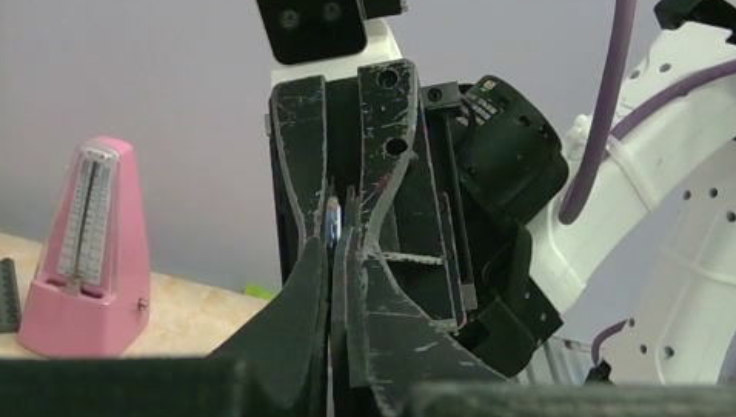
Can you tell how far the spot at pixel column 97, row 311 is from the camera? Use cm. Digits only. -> 60.1
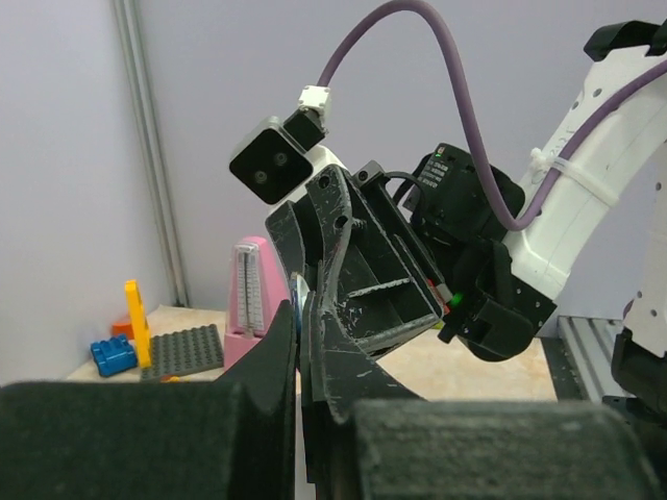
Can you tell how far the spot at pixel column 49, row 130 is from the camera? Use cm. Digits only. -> 64.5
